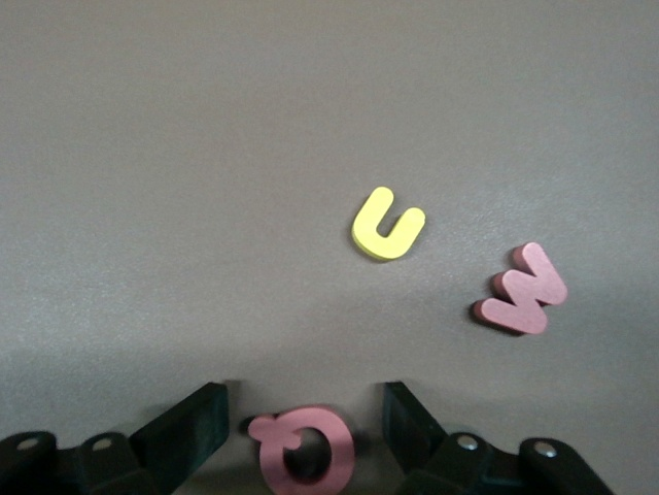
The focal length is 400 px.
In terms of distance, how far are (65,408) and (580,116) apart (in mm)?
233

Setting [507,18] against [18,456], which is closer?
[18,456]

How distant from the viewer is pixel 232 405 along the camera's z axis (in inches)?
5.67

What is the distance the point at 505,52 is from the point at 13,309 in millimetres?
222

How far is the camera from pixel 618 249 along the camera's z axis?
0.530 ft

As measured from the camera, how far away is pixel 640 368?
0.506 feet

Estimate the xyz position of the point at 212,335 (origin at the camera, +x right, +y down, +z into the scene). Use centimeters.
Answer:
(-4.4, 3.1, 14.7)

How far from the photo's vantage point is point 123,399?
14.2cm

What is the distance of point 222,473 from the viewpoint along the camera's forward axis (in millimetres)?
140

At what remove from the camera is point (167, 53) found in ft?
0.538

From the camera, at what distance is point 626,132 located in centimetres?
17.0

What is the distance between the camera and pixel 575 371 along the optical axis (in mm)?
153

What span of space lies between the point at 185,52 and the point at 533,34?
151 millimetres

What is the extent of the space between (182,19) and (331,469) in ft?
0.611

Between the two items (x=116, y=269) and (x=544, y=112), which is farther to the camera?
(x=544, y=112)

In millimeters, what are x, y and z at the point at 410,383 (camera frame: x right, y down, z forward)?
(29, 49, 149)

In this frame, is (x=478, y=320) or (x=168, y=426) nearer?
(x=168, y=426)
